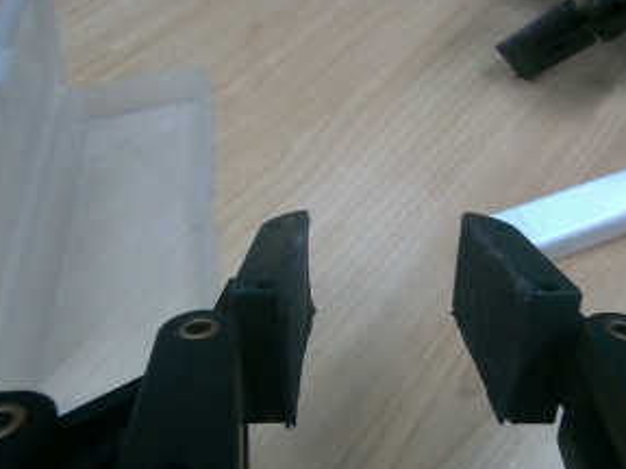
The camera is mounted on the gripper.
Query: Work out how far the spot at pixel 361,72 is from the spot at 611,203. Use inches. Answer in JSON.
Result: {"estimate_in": 5.7}
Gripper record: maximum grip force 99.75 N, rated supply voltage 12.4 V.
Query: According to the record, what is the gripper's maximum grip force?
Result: The gripper's maximum grip force is 99.75 N.
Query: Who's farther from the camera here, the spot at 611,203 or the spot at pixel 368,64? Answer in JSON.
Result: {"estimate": "spot at pixel 368,64"}
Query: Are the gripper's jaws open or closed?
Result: Open
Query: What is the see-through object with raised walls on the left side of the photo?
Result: It is a clear plastic box.
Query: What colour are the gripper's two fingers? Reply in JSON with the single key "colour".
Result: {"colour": "black"}
